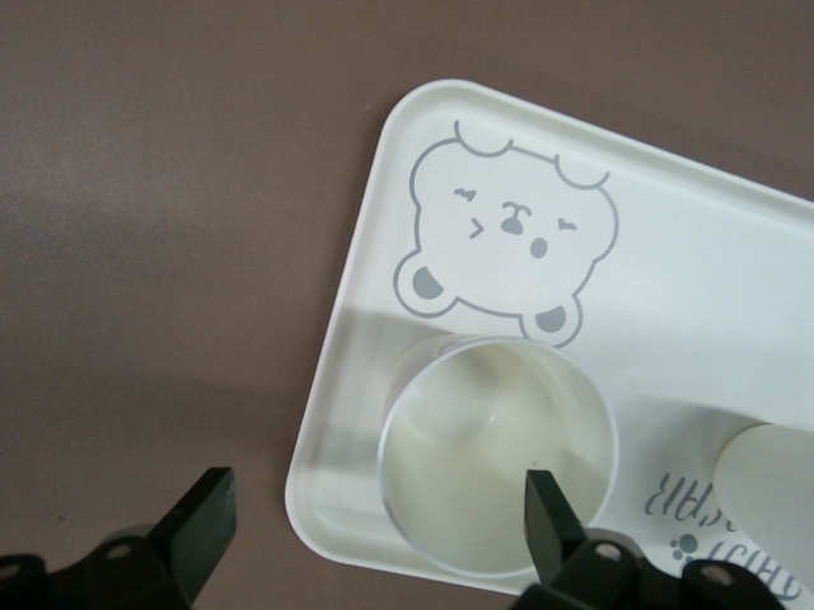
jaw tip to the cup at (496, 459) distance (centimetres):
8
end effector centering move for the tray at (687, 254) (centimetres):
right by 15, then up by 8
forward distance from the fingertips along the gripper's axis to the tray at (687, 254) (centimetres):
8
